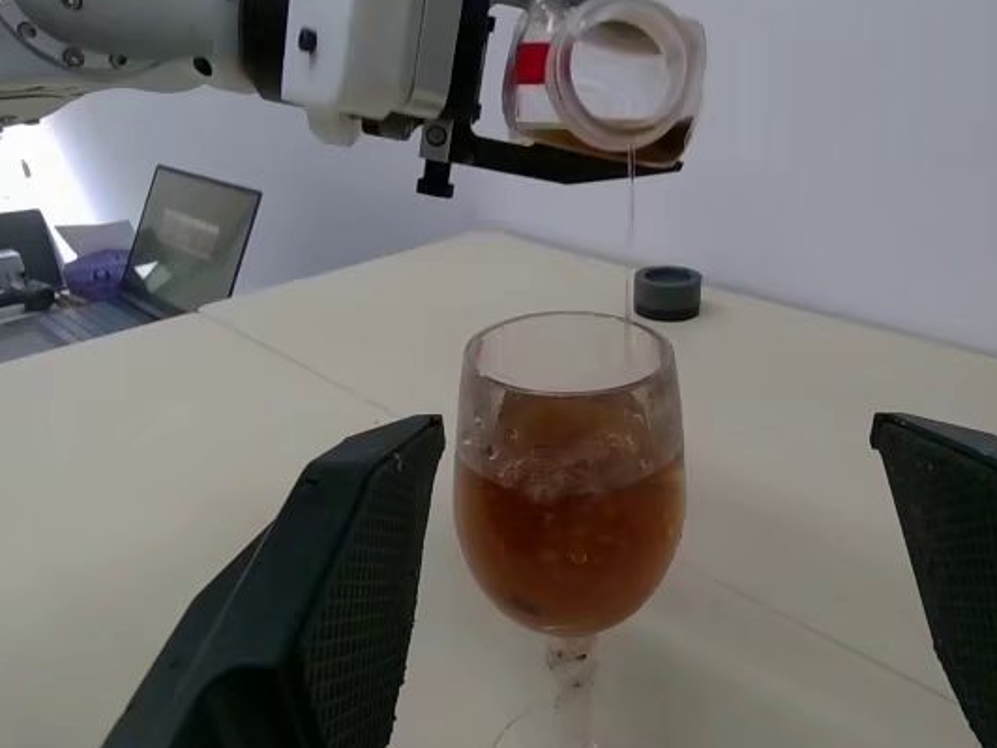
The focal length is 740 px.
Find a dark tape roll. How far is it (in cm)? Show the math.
Pixel: (664, 293)
Edge pixels: (628, 293), (699, 293)
Apparent span = 699 − 628 = 71 px
Physical span ≈ 6.6 cm
Distance from the camera = focal length × physical span ÷ apparent span = 740 × 6.6 ÷ 71 = 68.8 cm
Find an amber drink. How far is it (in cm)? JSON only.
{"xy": [566, 538], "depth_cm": 20.5}
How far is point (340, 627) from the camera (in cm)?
6.5
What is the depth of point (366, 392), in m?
0.565
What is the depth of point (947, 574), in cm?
8.5
